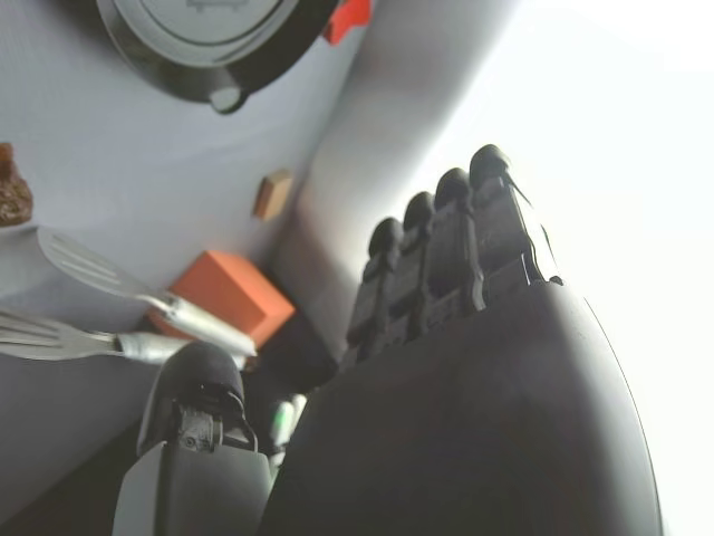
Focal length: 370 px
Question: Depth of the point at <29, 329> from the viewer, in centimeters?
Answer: 24.2cm

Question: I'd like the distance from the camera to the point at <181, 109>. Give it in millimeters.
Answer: 236mm

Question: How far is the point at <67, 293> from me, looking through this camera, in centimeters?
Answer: 28.0cm

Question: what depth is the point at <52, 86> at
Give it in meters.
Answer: 0.167m

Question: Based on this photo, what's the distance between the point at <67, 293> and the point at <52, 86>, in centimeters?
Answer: 17.5cm

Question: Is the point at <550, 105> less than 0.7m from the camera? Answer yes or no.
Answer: yes

